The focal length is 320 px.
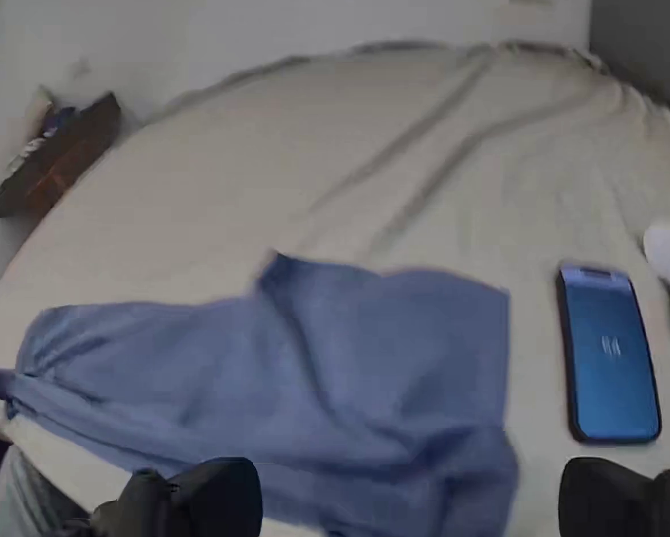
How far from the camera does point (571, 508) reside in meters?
0.058

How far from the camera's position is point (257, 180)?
0.475m

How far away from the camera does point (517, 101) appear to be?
1.707ft

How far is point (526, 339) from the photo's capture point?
209mm

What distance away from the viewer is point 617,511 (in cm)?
3.9

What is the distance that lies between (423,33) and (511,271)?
127.6 centimetres

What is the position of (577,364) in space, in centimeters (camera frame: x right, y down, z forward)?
(16.9, 6.4, 17.6)

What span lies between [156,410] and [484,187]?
1.315 feet

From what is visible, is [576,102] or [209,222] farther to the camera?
[576,102]

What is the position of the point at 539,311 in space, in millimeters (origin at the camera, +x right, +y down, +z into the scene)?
(162, 31, 222)

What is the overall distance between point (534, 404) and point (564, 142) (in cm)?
41.7

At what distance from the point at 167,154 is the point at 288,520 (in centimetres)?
82.0

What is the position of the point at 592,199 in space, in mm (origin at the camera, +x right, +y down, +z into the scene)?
(292, -94, 294)

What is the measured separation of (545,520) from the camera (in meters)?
0.123

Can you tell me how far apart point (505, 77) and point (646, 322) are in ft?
2.370

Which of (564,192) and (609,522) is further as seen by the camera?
(564,192)

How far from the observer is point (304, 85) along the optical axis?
846 millimetres

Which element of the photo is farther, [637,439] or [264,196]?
[264,196]

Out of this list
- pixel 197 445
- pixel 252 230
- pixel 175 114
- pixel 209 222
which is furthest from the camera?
pixel 175 114

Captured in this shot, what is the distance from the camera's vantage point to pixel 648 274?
210mm

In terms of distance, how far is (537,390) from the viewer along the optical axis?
0.181 metres

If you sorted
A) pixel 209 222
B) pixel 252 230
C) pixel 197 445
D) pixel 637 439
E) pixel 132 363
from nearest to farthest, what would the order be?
1. pixel 637 439
2. pixel 197 445
3. pixel 132 363
4. pixel 252 230
5. pixel 209 222

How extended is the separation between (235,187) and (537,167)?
423 mm
